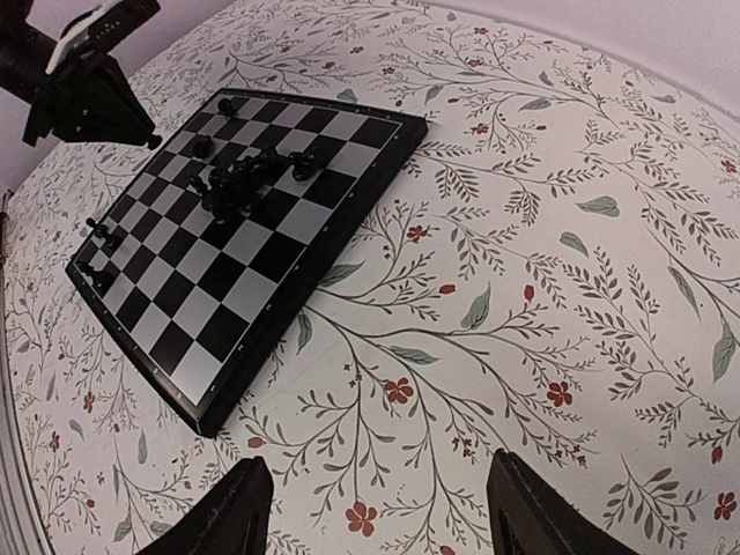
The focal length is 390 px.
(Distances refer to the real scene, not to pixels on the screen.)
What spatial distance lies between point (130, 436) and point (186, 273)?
0.134m

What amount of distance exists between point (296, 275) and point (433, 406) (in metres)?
0.118

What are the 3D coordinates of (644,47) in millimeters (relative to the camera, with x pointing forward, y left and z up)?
(303, -291, 242)

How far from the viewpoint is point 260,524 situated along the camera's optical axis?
8.8cm

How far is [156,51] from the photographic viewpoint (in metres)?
0.662

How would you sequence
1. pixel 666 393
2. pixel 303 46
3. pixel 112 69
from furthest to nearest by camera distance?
pixel 303 46, pixel 112 69, pixel 666 393

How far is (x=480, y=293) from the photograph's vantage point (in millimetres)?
232

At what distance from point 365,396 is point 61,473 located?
0.932 ft

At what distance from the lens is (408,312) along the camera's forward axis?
0.238 metres

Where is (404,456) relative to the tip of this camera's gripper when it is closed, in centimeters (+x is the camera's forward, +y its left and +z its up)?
(10.4, -1.6, -4.5)

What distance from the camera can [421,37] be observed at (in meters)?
0.397

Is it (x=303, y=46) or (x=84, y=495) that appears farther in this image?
(x=303, y=46)

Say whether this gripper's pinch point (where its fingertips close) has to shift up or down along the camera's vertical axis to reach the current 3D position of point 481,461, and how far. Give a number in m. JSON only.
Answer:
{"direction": "down", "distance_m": 0.046}

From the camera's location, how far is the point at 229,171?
0.315 metres

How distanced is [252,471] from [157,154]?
40.9cm

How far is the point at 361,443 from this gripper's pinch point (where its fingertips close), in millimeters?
120

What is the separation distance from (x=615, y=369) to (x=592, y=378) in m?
0.015

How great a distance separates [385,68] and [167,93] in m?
0.363

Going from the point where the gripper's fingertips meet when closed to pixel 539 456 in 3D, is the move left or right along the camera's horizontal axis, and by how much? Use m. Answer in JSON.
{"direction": "right", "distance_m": 0.086}

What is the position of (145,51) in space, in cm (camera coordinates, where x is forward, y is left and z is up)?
(64.4, 47.7, 47.0)

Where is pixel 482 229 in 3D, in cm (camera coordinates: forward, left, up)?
(25.3, -7.3, 3.0)

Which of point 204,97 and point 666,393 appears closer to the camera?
point 666,393

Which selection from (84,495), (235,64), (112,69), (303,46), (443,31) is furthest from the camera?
(235,64)

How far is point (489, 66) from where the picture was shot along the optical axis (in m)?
0.341

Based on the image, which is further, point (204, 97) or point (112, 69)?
point (204, 97)

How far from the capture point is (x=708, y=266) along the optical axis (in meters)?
0.196

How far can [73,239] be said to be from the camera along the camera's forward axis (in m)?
0.387
